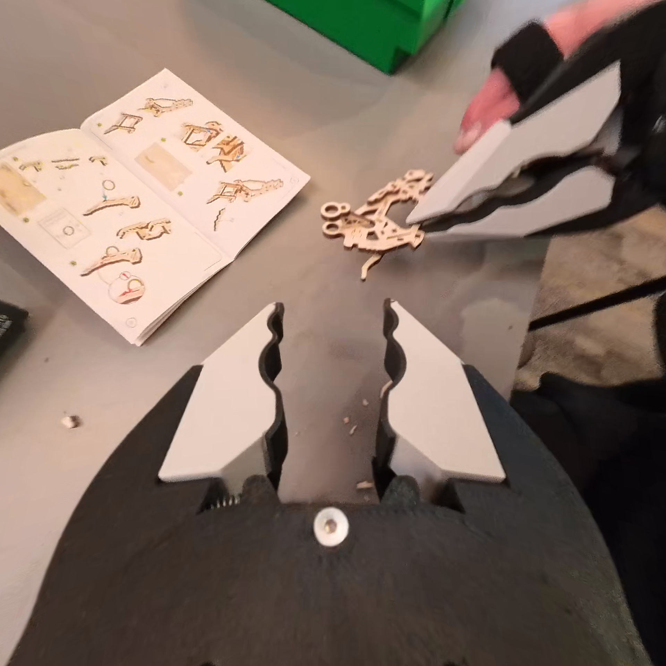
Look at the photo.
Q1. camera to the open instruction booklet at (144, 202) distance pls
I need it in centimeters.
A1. 20.6 cm.

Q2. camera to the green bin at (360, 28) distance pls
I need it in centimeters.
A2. 24.5 cm.

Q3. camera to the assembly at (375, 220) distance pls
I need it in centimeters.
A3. 17.9 cm.

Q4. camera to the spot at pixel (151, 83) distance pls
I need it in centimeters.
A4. 23.1 cm.

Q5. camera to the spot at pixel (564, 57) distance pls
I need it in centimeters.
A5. 13.3 cm.

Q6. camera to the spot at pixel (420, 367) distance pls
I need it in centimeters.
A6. 9.0 cm.

